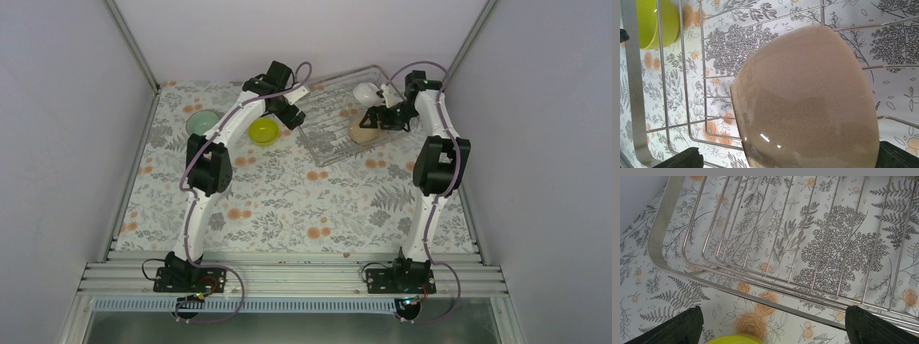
Relative to the gripper, how far over to the left or right is the tan bowl @ (x=806, y=101) (millimetres)? No need to be exact. 10 right
What is the depth value of the tan bowl @ (x=806, y=101) (millimetres)? No need to be exact. 81
Find how much the tan bowl @ (x=806, y=101) is above or below the end effector axis, per the wrist camera. Answer in millimetres. No need to be exact. 34 up
